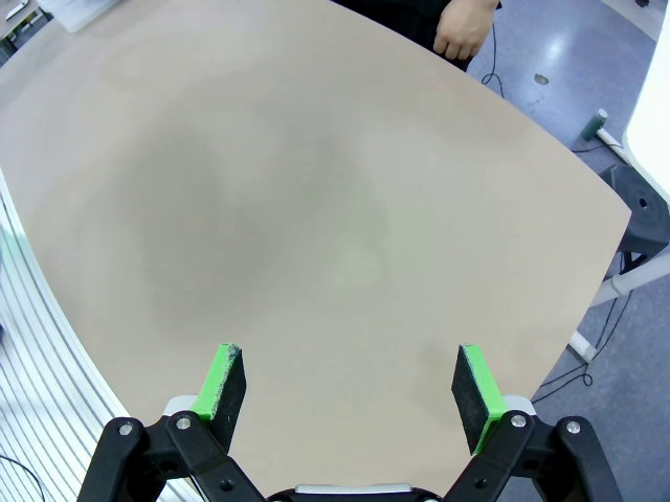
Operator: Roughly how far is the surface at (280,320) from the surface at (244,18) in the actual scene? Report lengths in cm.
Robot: Roughly 49 centimeters
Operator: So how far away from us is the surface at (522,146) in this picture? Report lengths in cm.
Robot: Roughly 43 centimeters
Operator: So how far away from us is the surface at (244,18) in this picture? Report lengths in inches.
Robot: Roughly 21 inches
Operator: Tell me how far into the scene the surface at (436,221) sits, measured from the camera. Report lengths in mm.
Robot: Roughly 399 millimeters
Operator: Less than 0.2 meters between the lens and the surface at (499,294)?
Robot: No
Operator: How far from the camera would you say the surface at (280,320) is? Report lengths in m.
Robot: Roughly 0.37 meters
